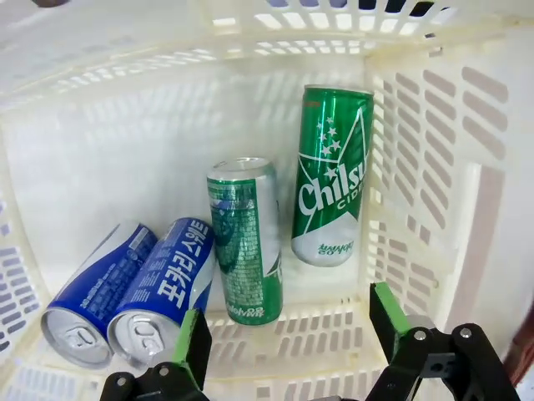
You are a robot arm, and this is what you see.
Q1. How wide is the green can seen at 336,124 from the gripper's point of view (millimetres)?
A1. around 48 mm

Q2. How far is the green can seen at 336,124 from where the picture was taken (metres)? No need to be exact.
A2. around 0.19 m

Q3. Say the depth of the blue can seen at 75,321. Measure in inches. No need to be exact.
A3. around 6 in

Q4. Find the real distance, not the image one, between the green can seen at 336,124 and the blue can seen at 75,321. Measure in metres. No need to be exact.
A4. around 0.20 m

